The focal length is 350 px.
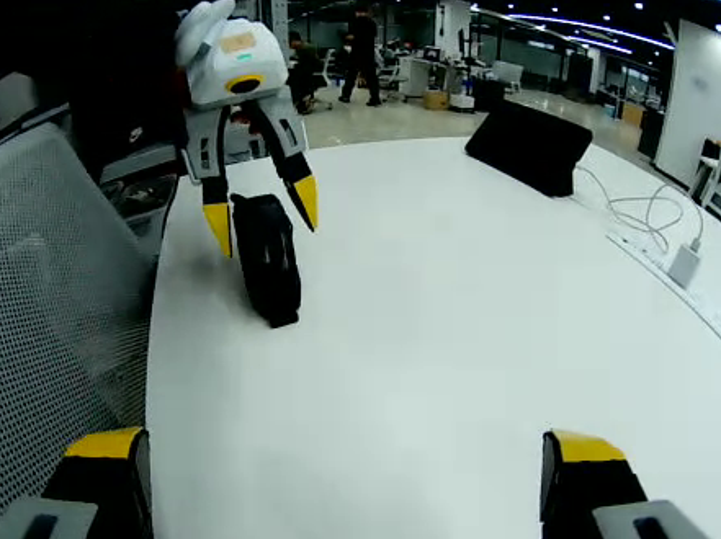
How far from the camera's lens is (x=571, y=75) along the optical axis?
4.71 m

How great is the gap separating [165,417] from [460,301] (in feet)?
0.87

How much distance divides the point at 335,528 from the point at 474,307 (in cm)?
21.9

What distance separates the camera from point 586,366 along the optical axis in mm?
247

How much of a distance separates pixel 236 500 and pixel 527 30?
702.0 centimetres

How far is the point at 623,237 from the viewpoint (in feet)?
1.40

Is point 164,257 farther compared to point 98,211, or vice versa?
point 164,257

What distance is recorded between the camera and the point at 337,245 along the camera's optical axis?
1.246 feet

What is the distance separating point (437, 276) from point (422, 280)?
0.65 inches

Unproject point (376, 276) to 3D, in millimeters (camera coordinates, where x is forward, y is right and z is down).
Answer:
(338, 16, 7)

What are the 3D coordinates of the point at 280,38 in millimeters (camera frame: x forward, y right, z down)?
(871, -231, -709)

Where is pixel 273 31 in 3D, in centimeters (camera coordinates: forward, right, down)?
(84.7, -24.7, -72.1)

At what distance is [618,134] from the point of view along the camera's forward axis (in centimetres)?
391.6

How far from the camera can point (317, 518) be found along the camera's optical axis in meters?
0.16

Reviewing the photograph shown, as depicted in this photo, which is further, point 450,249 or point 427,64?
point 427,64

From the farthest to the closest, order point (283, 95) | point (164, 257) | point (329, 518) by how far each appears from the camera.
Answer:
point (164, 257), point (283, 95), point (329, 518)

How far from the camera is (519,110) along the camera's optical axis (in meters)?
0.57

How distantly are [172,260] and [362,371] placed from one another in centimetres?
25.4

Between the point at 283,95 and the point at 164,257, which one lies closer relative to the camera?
the point at 283,95

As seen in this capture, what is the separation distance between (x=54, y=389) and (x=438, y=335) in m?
0.29

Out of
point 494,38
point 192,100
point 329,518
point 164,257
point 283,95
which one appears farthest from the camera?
point 494,38

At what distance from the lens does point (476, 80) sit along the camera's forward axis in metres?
4.35

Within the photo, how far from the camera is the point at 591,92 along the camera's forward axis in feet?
15.31
